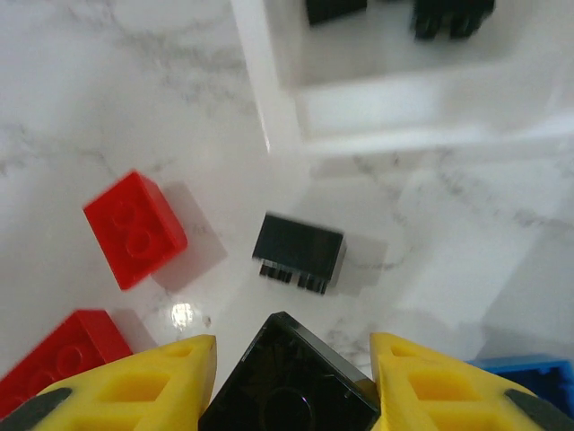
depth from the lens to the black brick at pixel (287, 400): 80 mm.
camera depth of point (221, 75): 199 mm.
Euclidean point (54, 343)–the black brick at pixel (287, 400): 128 mm.
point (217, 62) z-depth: 202 mm.
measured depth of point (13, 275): 194 mm.
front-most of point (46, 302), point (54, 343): Point (54, 343).
